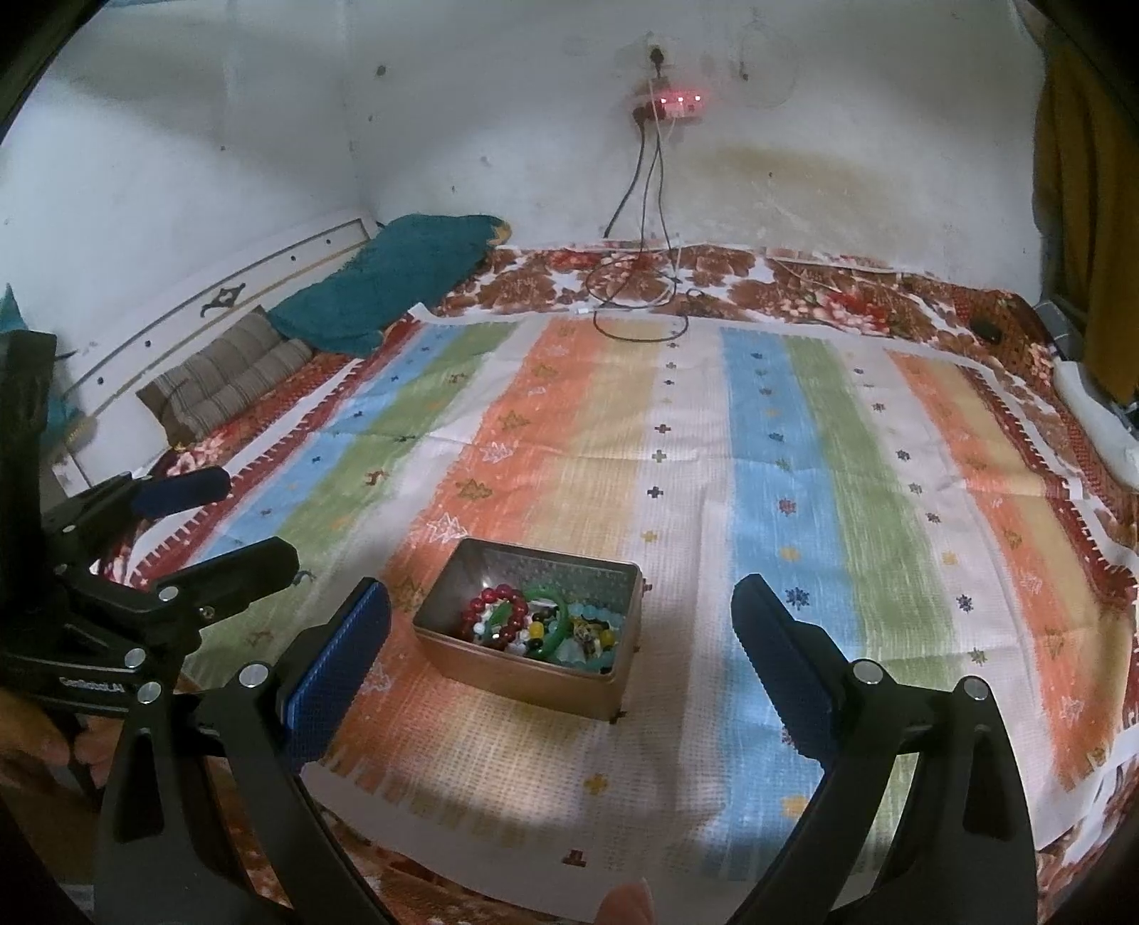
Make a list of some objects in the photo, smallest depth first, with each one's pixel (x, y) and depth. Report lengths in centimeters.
1. red bead bracelet: [505, 634]; 31.8 cm
2. green bangle: [562, 630]; 31.9 cm
3. striped colorful blanket: [893, 496]; 39.0 cm
4. striped grey cushion: [218, 383]; 66.5 cm
5. power strip: [669, 104]; 72.8 cm
6. teal pillow: [416, 258]; 93.8 cm

